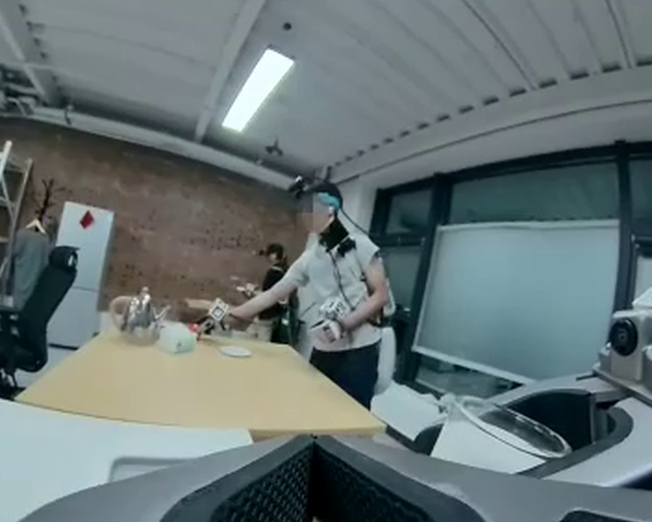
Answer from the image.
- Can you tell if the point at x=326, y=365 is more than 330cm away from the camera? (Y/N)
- N.
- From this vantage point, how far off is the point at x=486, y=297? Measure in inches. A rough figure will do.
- About 86in.
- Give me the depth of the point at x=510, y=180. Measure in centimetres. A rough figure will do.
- About 228cm.
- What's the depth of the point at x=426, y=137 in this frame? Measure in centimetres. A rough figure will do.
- About 253cm.
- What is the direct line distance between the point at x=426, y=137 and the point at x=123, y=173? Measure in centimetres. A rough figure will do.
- About 340cm.
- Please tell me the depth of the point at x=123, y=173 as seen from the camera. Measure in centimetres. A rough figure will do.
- About 292cm.
